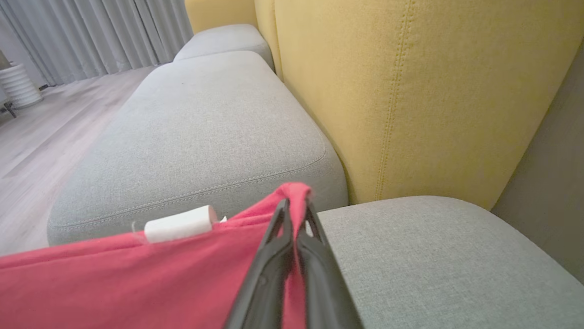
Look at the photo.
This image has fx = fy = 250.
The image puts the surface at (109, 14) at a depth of 271.9 centimetres.
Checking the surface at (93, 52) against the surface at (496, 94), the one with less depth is the surface at (496, 94).
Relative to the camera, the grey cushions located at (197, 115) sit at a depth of 58.5 centimetres.
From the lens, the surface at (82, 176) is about 45.9 centimetres away.
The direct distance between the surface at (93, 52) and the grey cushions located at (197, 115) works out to 329.2 centimetres.
